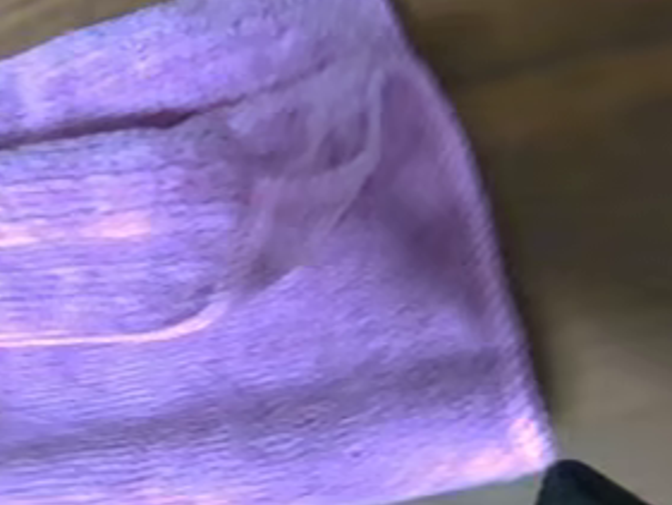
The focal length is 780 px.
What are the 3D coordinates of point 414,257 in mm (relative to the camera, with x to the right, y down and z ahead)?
(17, 1, 176)

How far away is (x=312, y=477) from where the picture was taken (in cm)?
17.3

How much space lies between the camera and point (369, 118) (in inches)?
7.07

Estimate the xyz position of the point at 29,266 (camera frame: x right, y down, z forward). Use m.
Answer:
(-0.079, 0.004, 0.192)

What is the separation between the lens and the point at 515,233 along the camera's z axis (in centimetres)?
18.1

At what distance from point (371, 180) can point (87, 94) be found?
8.2 centimetres

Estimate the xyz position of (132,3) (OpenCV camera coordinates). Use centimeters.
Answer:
(-5.8, -7.1, 21.3)

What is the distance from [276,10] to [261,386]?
0.299ft

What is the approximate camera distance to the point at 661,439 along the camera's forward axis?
0.169 metres

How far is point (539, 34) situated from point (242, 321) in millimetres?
95

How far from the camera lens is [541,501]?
100mm

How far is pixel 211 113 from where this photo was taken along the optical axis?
188mm

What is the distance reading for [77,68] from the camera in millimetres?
202

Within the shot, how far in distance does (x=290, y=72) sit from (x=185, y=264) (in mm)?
52

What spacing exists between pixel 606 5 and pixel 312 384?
10.7cm

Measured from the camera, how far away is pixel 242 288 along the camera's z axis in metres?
0.182

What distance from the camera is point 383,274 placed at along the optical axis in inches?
6.95

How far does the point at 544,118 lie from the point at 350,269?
55mm
